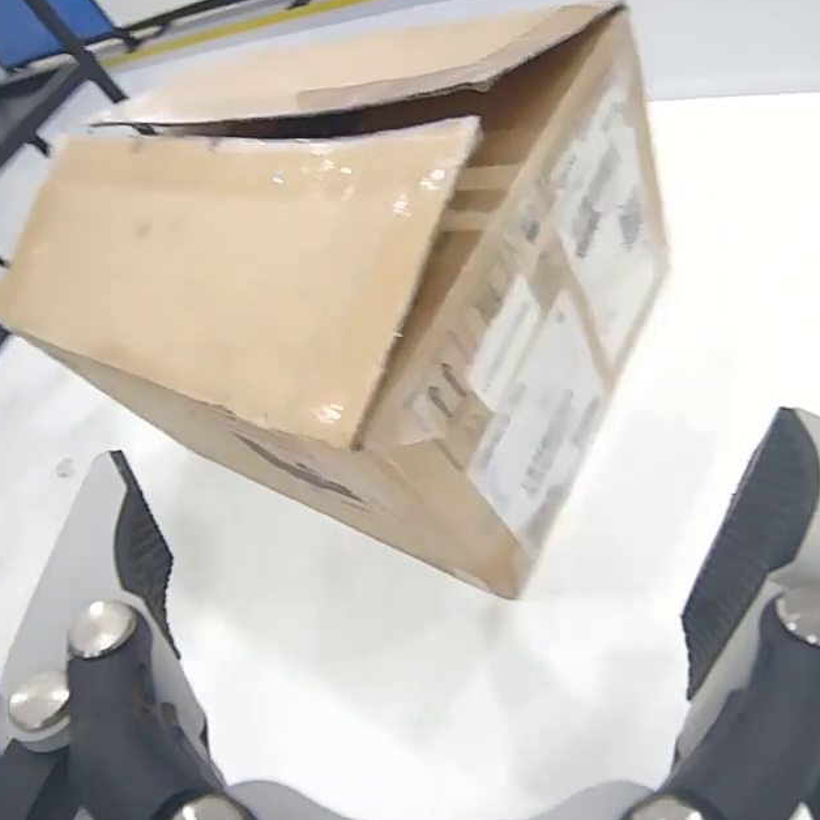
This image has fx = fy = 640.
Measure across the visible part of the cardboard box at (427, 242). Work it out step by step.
Real size: about 32.7 cm
Opposite edges: (121, 107), (635, 334)
Apparent size = sqrt((635 - 121)^2 + (334 - 107)^2) = 562 px
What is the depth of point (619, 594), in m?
0.310
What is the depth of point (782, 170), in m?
0.401
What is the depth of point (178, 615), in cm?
40.6
